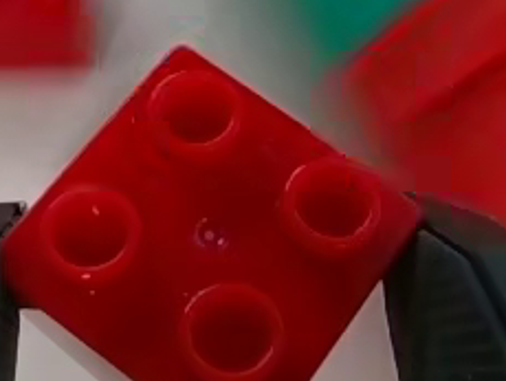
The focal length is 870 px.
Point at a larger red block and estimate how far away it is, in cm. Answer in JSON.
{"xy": [210, 245], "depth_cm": 8.6}
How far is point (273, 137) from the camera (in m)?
0.090
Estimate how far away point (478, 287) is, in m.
0.074
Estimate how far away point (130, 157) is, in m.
0.090
